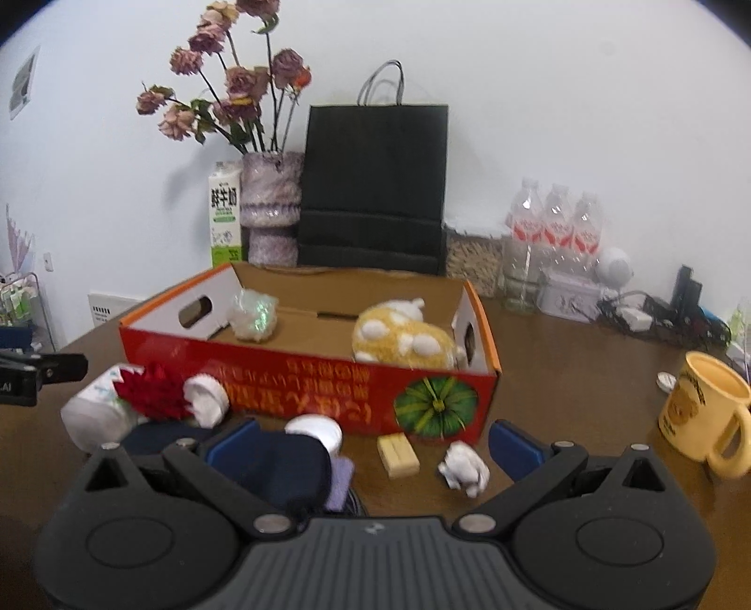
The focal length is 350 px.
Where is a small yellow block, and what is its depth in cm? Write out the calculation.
Pixel: (398, 454)
Endpoints: (381, 461), (413, 449)
Size in pixels = √((413 − 381)² + (461 − 449)²) = 34 px
Actual size ≈ 2.4 cm
Depth = focal length × actual size / size in pixels = 350 × 2.4 / 34 = 24.7 cm
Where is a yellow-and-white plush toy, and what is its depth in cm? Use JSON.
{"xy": [403, 342], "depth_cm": 31.8}
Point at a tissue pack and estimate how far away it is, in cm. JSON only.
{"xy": [95, 417], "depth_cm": 19.3}
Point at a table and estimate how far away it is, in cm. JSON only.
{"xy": [563, 356], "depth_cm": 40.5}
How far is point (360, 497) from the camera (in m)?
0.209
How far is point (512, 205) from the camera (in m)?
0.584
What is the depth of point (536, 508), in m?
0.062
